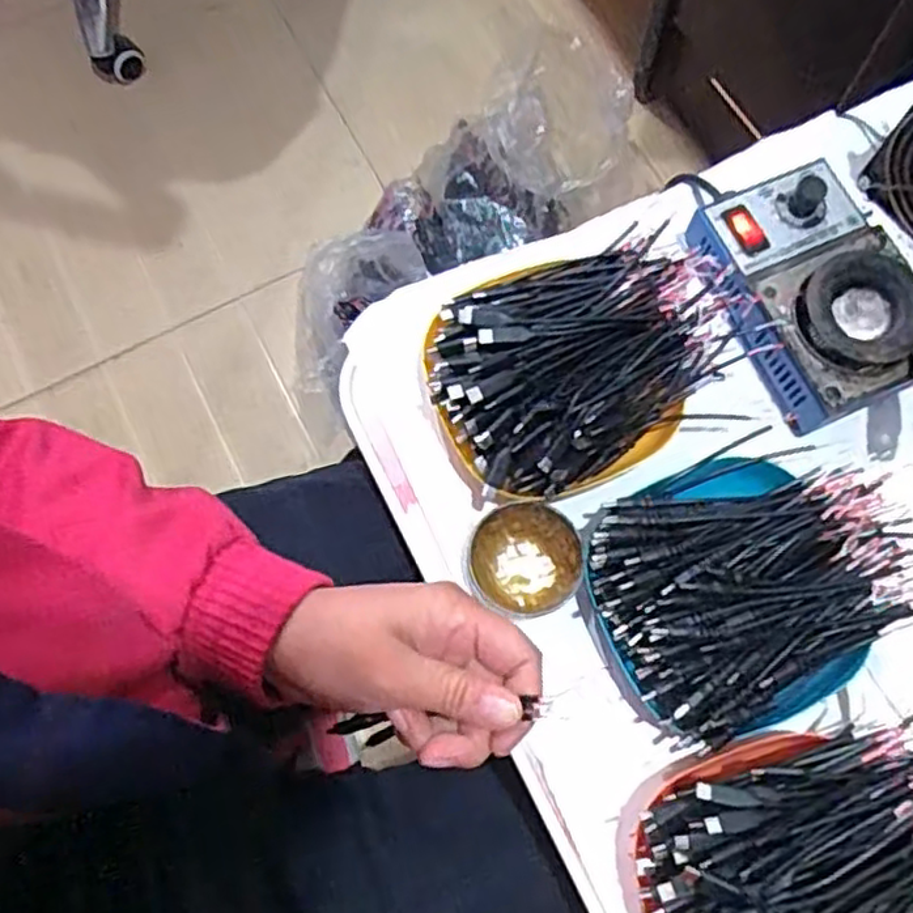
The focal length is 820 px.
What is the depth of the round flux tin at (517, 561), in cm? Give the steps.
Edges: (466, 561), (583, 560)
Actual span ≈ 6.6 cm
Apparent span = √((583 − 466)² + (561 − 560)²) = 117 px
Depth = focal length × actual span ÷ apparent span = 820 × 6.6 ÷ 117 = 46.3 cm
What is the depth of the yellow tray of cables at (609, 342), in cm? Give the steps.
Edges: (446, 431), (755, 304)
Actual span ≈ 19.4 cm
Apparent span = √((755 − 446)² + (431 − 304)²) = 334 px
Depth = focal length × actual span ÷ apparent span = 820 × 19.4 ÷ 334 = 47.6 cm
